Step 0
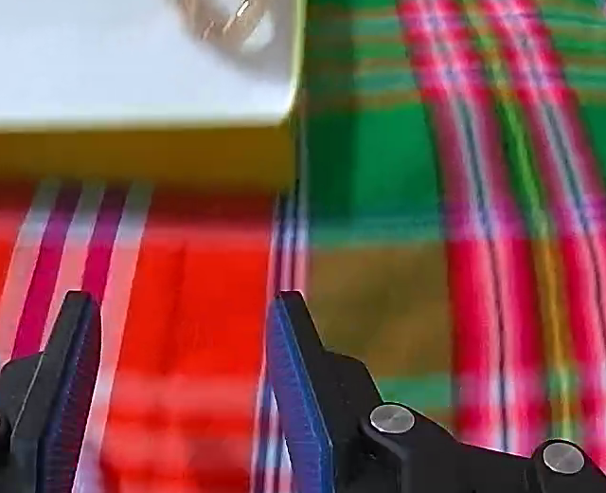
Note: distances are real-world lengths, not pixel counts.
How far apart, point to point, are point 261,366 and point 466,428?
5.9 cm

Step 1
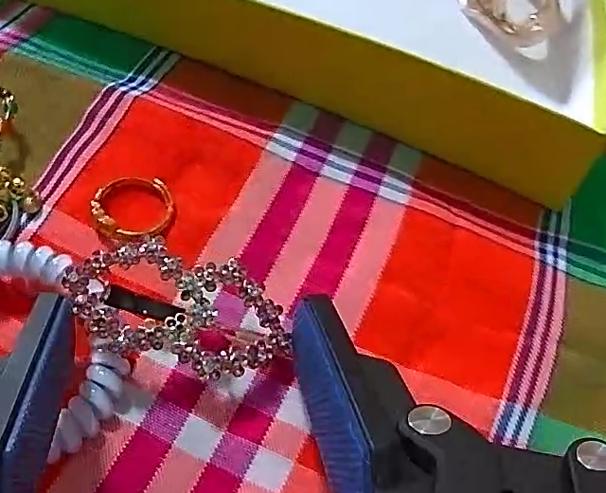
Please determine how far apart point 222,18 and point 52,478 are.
13.0 cm

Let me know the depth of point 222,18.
15.9 cm

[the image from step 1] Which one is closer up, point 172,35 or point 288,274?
point 288,274

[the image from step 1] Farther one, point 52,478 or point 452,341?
point 452,341

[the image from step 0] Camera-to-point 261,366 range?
15.7 cm

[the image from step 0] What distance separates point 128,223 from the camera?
18.1 cm

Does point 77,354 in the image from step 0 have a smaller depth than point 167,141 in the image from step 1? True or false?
true

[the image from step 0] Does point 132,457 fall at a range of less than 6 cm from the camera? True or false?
false

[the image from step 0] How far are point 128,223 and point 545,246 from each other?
13.4 cm

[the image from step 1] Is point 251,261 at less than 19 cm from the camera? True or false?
true

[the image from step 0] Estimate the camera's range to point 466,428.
14.9 cm

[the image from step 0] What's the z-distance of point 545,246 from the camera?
17.6 cm

